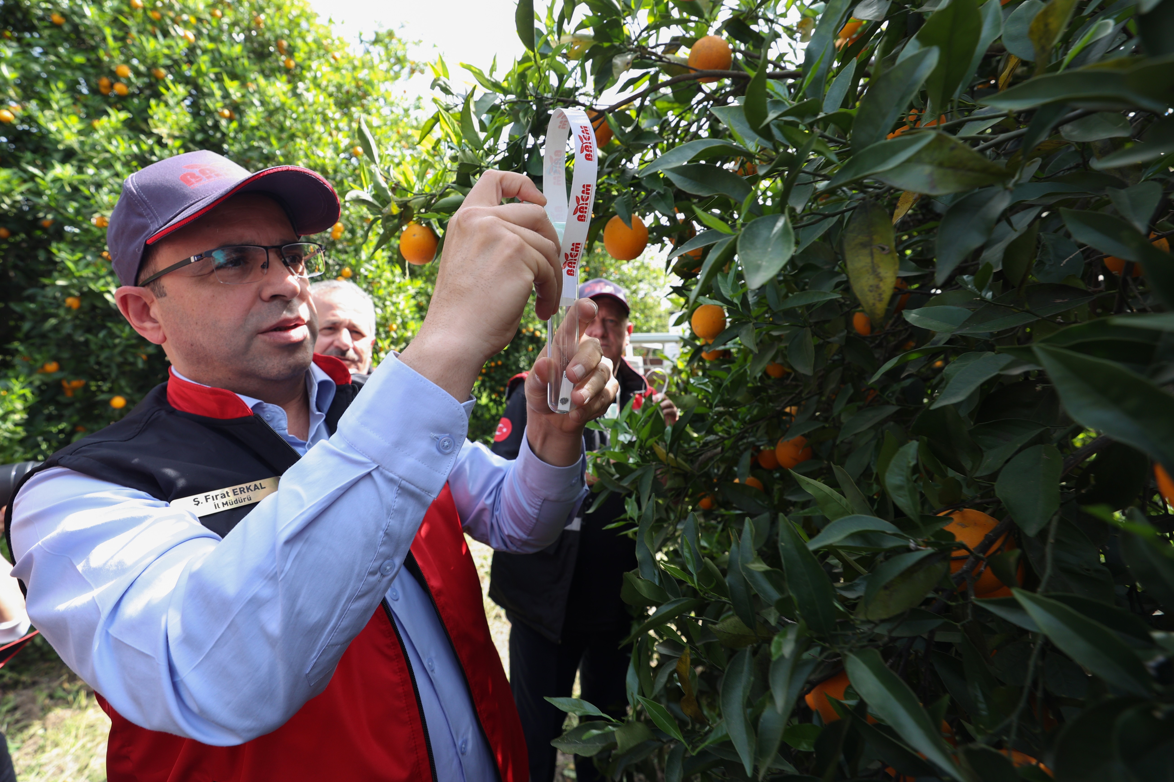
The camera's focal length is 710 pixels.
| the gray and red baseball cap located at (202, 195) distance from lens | 71 centimetres |
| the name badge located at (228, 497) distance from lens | 62 centimetres |
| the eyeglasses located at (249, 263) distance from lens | 74 centimetres |
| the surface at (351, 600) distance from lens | 48 centimetres |
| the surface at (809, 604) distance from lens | 37 centimetres |
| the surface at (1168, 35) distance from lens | 28 centimetres |
